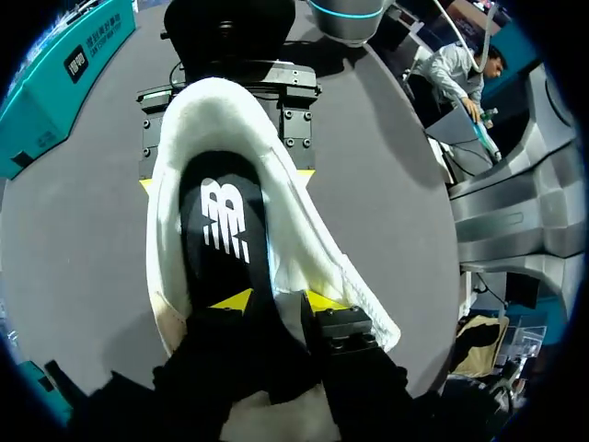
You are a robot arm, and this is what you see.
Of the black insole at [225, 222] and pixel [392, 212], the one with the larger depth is pixel [392, 212].
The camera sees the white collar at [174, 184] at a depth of 9 cm.
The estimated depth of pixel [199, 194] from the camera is 12 cm.
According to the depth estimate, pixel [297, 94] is 11 cm from the camera.
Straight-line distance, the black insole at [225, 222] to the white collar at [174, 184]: 5 cm.
